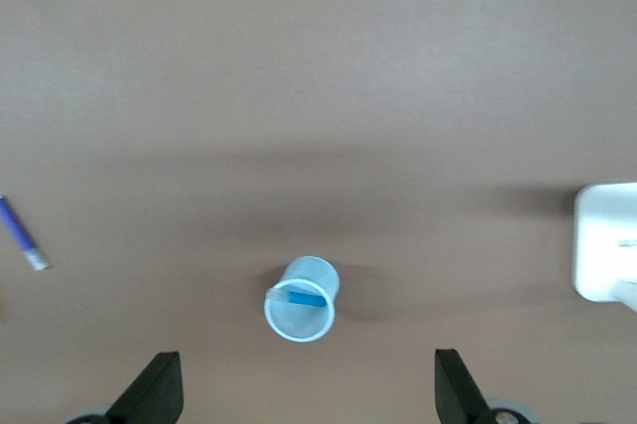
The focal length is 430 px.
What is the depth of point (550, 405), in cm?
66.8
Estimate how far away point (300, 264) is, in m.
0.63
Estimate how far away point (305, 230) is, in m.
0.64
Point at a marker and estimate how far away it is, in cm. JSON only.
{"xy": [33, 255], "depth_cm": 67.6}
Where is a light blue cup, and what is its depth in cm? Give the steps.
Pixel: (301, 313)
Edges: (295, 340), (307, 256)
Apparent size = √((307 - 295)² + (340 - 256)²) = 85 px
Real size ≈ 11.9 cm
Depth = focal length · real size / apparent size = 430 · 11.9 / 85 = 60.2 cm
